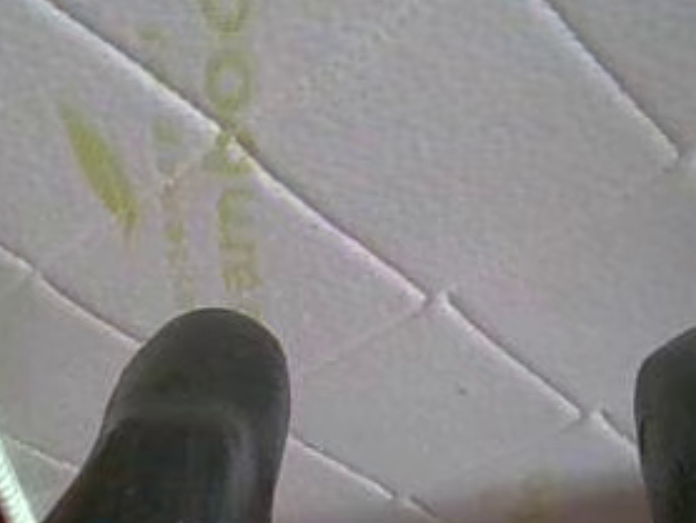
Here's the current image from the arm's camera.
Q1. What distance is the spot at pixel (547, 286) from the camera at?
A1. Roughly 15.1in from the viewpoint.

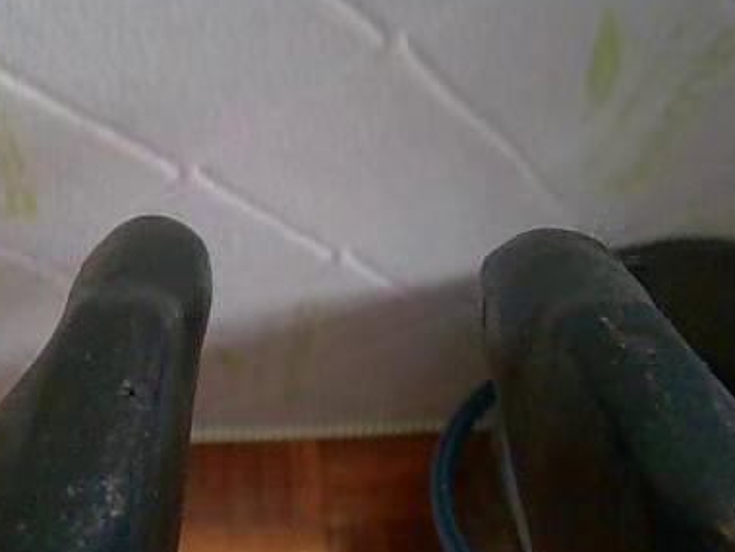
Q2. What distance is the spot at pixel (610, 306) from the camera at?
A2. Roughly 3.1in from the viewpoint.

